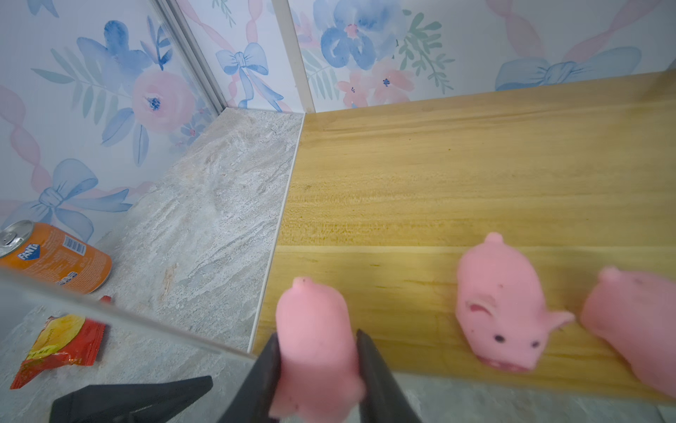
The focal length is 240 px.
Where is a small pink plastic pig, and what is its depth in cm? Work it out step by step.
Position in the image: (505, 319)
Edge pixels: (466, 338), (538, 278)
Span in the image = √((538 − 466)² + (338 − 278)²) = 94 px
True span ≈ 3.5 cm
Depth = focal length × true span / span in the image = 240 × 3.5 / 94 = 8.9 cm
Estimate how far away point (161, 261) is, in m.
0.377
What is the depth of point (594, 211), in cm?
12.7
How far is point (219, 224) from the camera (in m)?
0.399
